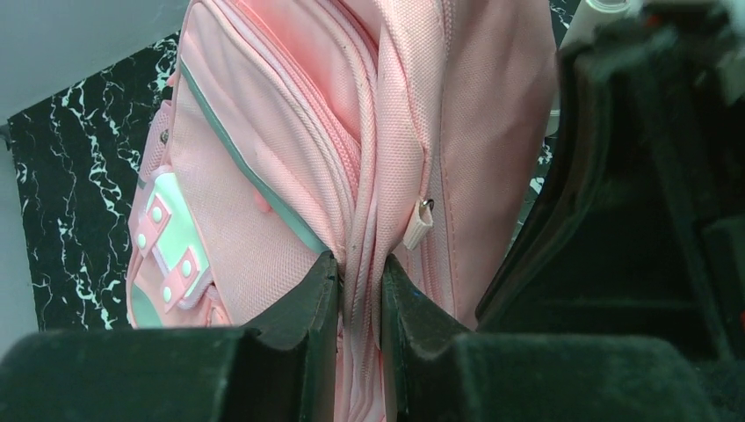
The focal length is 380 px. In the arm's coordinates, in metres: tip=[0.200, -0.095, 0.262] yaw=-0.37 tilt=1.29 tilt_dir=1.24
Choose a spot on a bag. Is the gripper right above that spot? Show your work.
Bag: at (345, 138)
Where the gripper would land: (359, 259)
Error right in the image ~ -0.001 m
Error up in the image ~ 0.036 m
Image right, in the arm's axes = (cos(yaw), sin(yaw)) = (cos(-0.37), sin(-0.37)) = (0.932, -0.362)
Image up, in the arm's axes = (-sin(yaw), cos(yaw)) = (0.362, 0.932)
Move = error right * image right + error up * image up = -0.001 * (0.932, -0.362) + 0.036 * (0.362, 0.932) = (0.012, 0.034) m
New position = tip + move = (0.200, -0.095) + (0.012, 0.034) = (0.212, -0.061) m
Length of the move = sqrt(0.012**2 + 0.034**2) = 0.036 m
Lined up (within 0.02 m)? 0.036 >= 0.02, so no
